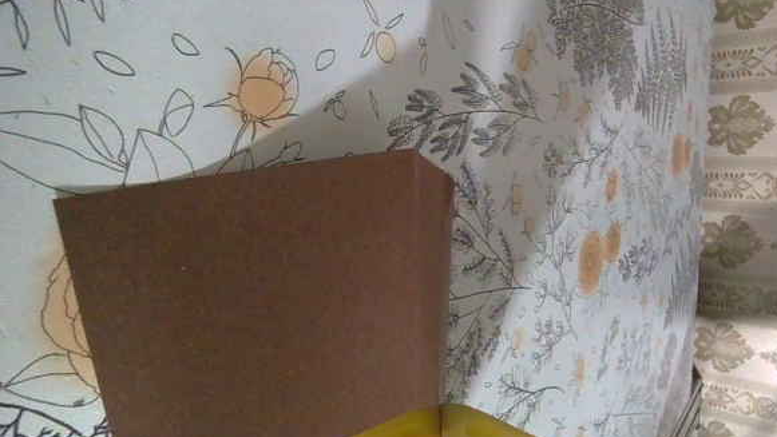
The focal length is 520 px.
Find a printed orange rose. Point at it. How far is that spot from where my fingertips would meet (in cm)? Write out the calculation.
Where the fingertips would meet: at (442, 433), depth ≈ 9.4 cm
Printed orange rose: at (590, 269), depth ≈ 32.1 cm
Forward = object depth − fingertip depth = 32.1 − 9.4 = 22.7 cm
Right of the fingertips ≈ 9.5 cm
Down from the fingertips ≈ -1.8 cm
Straight-line distance = √(forward² + right² + down²) = √(22.7² + 9.5² + (-1.8)²) = 24.7 cm
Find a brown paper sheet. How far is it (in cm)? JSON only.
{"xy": [262, 308], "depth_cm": 11.1}
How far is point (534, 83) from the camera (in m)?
0.240
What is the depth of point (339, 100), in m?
0.147
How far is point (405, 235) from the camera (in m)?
0.114
